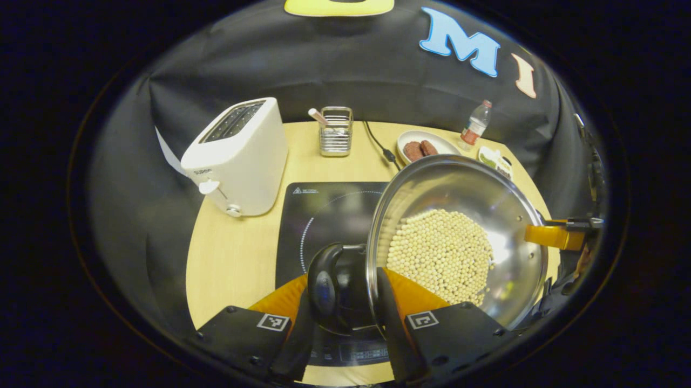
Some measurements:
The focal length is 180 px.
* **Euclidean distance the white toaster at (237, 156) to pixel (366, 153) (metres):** 0.323
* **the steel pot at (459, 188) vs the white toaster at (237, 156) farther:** steel pot
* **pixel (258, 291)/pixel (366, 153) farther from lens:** pixel (366, 153)
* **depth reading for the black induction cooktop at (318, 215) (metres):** 0.257
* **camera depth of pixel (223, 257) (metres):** 0.234
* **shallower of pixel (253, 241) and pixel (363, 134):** pixel (253, 241)
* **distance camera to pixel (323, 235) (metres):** 0.239
